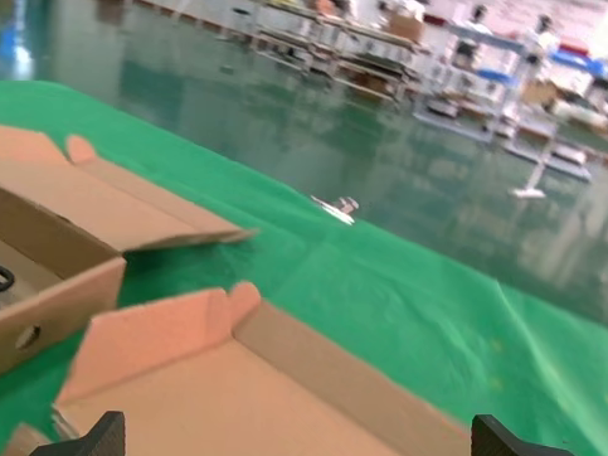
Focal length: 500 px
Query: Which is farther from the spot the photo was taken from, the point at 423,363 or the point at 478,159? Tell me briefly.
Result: The farther one is the point at 478,159.
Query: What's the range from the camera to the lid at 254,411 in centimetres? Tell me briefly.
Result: Somewhere near 33.4 centimeters.
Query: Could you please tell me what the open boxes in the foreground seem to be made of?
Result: Brown cardboard.
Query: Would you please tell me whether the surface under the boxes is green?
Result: Yes, it is green.
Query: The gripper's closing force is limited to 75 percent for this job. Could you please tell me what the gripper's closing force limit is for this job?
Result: The gripper's closing force limit is 75 percent.
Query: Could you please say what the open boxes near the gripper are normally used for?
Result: Packing and holding items.
